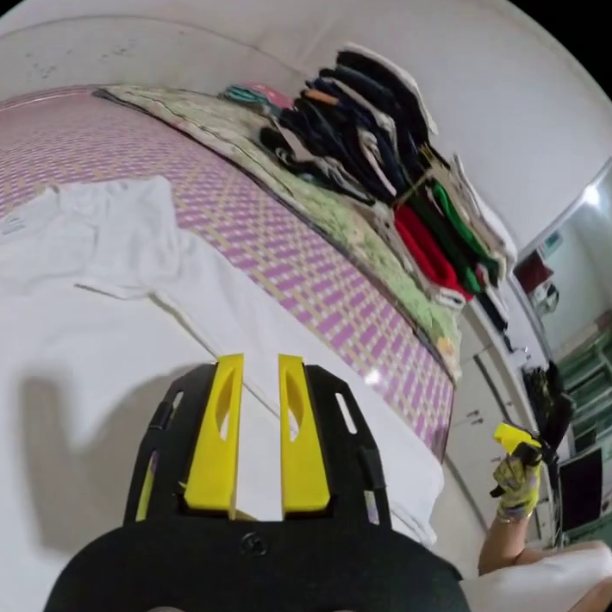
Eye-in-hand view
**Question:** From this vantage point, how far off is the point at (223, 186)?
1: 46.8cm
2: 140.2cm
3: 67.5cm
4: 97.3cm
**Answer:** 1

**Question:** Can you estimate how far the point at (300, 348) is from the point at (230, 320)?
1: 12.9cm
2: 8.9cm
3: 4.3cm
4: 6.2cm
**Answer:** 2

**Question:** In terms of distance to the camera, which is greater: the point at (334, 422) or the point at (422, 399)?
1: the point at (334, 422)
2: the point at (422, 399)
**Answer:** 2

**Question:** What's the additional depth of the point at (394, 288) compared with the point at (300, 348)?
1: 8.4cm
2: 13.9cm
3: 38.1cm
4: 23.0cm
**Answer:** 4

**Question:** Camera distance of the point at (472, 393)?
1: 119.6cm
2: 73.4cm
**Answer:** 1

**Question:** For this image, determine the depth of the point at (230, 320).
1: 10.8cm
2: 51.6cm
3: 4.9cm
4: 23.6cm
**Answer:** 4

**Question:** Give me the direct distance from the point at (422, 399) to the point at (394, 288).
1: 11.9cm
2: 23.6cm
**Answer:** 2

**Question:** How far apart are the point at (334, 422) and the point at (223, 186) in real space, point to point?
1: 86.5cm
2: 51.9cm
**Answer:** 2

